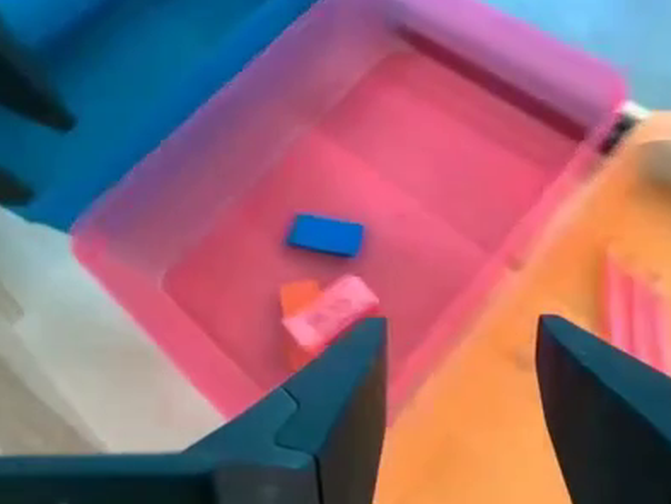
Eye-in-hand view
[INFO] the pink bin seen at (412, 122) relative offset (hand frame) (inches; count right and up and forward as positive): -0.6, 0.1, 11.3
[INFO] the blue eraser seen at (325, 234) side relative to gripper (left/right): left
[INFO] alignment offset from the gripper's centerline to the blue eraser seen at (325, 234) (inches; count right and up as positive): -2.6, -2.2
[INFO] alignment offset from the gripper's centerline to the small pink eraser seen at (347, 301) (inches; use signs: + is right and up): -2.0, -3.3
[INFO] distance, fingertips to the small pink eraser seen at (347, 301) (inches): 8.3
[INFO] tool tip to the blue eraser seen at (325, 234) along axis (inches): 8.7
